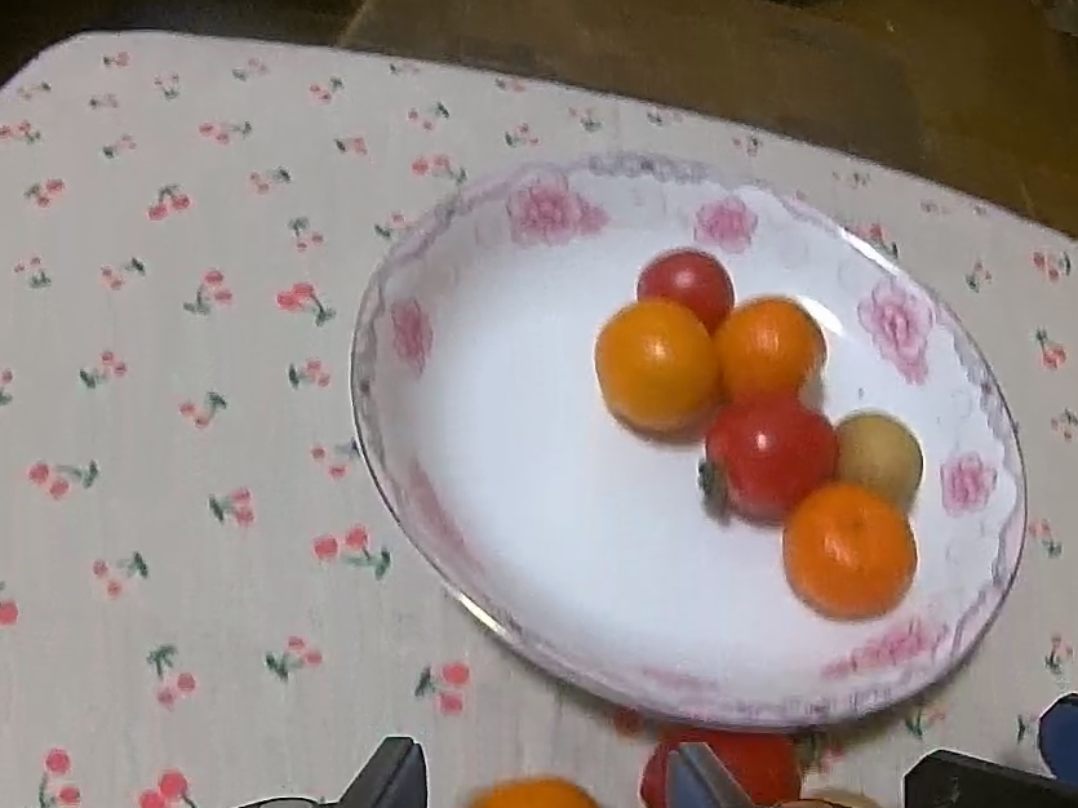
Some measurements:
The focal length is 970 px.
Which of the white flower-rimmed plate at x=572, y=529 or the orange at x=852, y=559 would a compact lightbox less easily hold for photographing?
(A) the white flower-rimmed plate
(B) the orange
Answer:
A
If a lidar swept both from the same distance, which of the white flower-rimmed plate at x=572, y=529 or the orange at x=852, y=559 would it hit with fewer beams?
(A) the orange
(B) the white flower-rimmed plate
Answer:
A
Does dragging the orange at x=852, y=559 leftward take it away from the middle of the image?
(A) yes
(B) no
Answer:
B
To tow the cherry-print cloth at x=41, y=536 toward the nearer side edge of the picture, do you pull it left?
(A) no
(B) yes
Answer:
B
